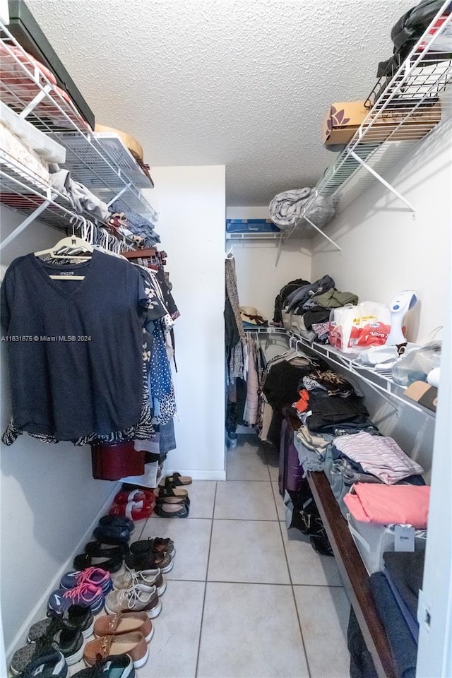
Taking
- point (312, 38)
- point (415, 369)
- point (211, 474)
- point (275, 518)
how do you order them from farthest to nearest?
point (211, 474) > point (275, 518) > point (312, 38) > point (415, 369)

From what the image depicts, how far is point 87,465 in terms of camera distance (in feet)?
5.16

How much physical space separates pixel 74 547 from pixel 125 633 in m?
0.54

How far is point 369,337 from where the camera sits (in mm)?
1126

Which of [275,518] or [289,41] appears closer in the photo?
[289,41]

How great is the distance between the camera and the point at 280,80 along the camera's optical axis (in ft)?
3.84

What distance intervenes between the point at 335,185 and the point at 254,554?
211 cm

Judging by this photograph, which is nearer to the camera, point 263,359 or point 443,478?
point 443,478

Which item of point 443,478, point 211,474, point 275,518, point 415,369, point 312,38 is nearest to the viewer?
point 443,478

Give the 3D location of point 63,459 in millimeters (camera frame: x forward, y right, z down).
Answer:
(1354, -809, 601)

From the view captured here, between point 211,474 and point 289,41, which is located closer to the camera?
point 289,41

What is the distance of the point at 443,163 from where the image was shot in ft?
3.16

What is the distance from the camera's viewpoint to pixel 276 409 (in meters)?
2.06

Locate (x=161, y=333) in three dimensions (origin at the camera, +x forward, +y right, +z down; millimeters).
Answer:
(1279, -305, -25)

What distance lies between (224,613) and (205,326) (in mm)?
1574

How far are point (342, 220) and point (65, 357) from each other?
75.2 inches

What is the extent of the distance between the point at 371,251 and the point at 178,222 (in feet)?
4.32

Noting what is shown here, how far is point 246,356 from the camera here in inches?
88.8

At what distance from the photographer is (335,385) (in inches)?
60.7

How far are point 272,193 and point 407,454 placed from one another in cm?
215

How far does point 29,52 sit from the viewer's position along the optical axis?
74 centimetres

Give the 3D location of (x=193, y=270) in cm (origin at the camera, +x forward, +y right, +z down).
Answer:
(203, -24, -52)

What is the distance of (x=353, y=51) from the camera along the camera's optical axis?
1.05 metres
